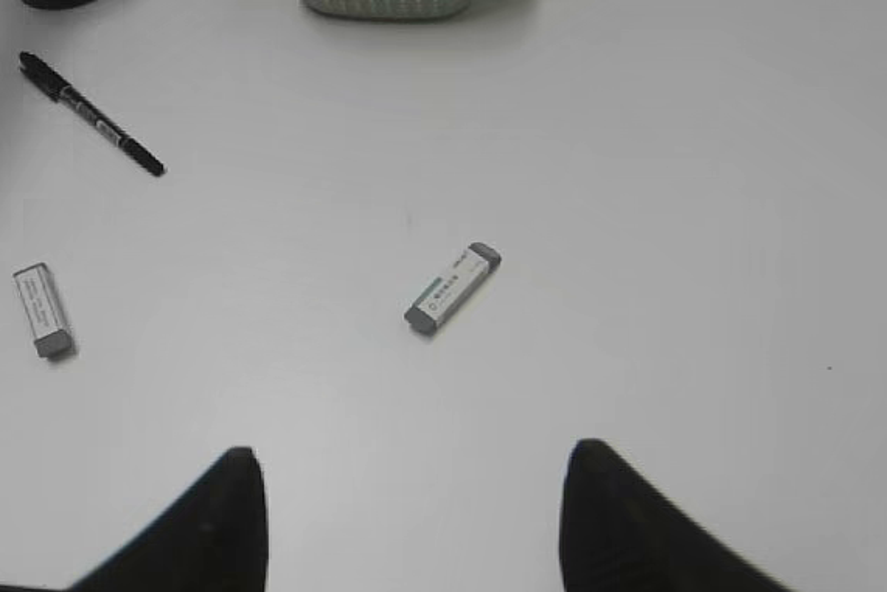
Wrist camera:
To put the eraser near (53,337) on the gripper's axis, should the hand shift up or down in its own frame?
Down.
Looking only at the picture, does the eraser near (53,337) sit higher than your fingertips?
Yes.
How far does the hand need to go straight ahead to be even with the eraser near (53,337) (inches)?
10.0 in.
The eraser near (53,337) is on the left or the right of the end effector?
Left.
